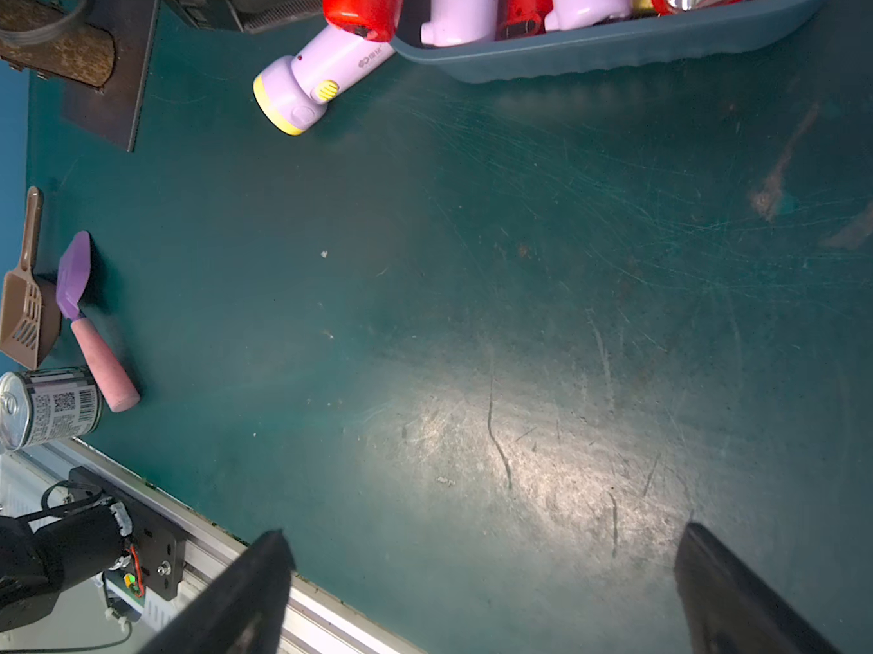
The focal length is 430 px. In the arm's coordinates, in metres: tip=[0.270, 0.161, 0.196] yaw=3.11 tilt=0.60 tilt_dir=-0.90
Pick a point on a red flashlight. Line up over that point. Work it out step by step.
Red flashlight: at (365, 5)
Spot straight below the gripper: (593, 405)
Offset right in the picture ≈ -0.095 m
Offset up in the picture ≈ 0.191 m
Picture right, in the arm's axes = (cos(yaw), sin(yaw)) = (cos(3.11), sin(3.11)) = (-1.000, 0.032)
Picture up, in the arm's axes = (-sin(yaw), cos(yaw)) = (-0.032, -1.000)
Move = offset right · picture right + offset up · picture up = -0.095 · (-1.000, 0.032) + 0.191 · (-0.032, -1.000) = (0.089, -0.194) m
Target = tip + move = (0.270, 0.161) + (0.089, -0.194) = (0.359, -0.033) m
Distance to move = √(0.089² + (-0.194)²) = 0.213 m
Lined up before moving (within 0.02 m)? 0.213 ≥ 0.02, so no
